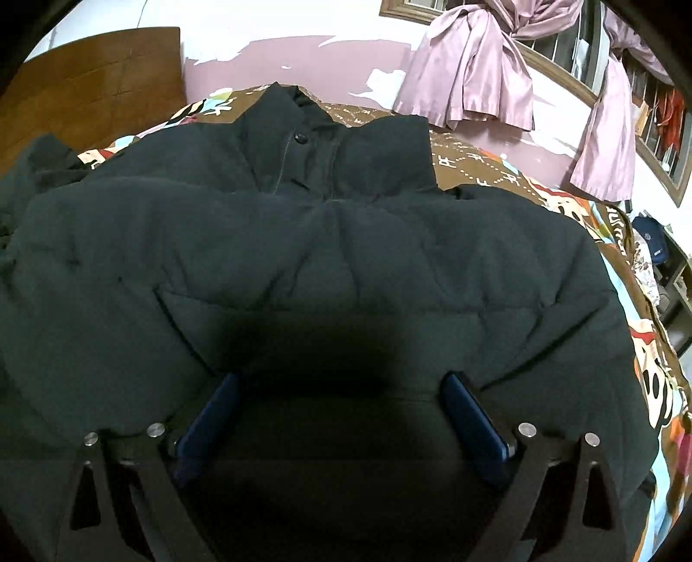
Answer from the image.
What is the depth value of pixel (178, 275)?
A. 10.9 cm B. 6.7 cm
A
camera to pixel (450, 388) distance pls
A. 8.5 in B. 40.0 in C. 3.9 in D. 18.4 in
C
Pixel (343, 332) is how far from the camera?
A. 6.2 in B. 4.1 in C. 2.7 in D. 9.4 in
B
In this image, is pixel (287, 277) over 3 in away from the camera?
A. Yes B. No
A
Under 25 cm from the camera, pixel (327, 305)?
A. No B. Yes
B
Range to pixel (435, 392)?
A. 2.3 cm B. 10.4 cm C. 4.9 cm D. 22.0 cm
B
